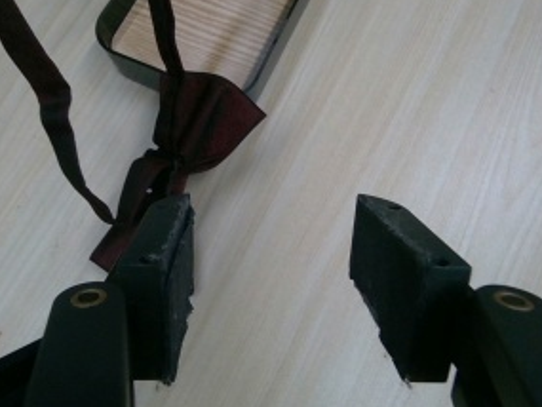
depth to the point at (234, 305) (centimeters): 22.3
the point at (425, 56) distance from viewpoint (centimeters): 26.2
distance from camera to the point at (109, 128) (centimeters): 24.0
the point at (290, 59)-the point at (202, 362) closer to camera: point at (202, 362)
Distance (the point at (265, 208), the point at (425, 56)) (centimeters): 13.9
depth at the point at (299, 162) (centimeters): 24.3
